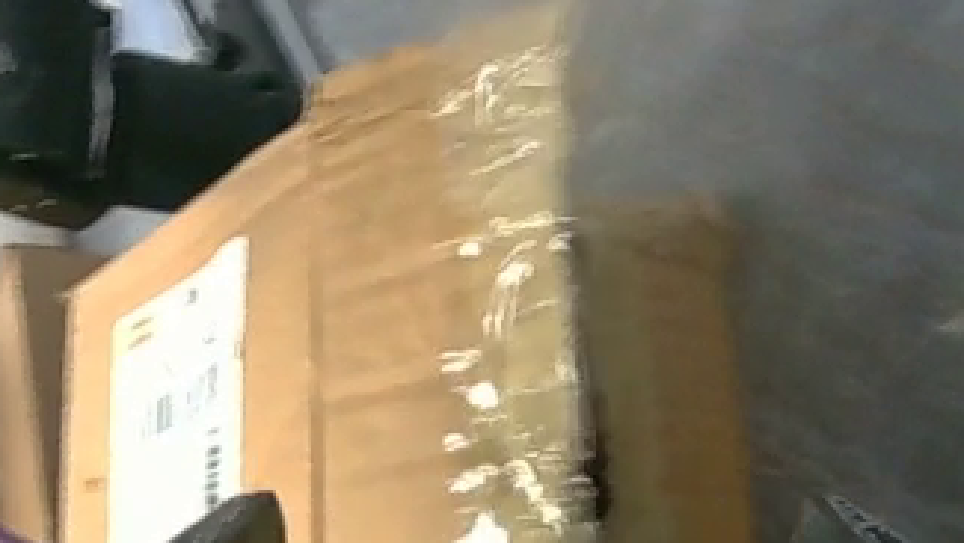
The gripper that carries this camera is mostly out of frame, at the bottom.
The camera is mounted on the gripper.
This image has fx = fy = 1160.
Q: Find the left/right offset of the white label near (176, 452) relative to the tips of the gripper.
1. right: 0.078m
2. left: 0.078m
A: 2
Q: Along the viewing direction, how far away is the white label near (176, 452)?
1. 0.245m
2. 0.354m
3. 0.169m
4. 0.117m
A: 1
